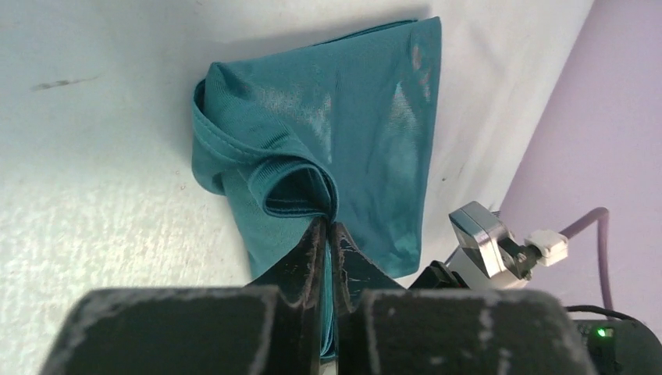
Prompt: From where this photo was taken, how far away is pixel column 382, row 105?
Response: 236 mm.

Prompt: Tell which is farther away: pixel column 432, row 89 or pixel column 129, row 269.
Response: Pixel column 432, row 89.

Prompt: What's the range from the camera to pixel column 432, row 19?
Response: 231 mm.

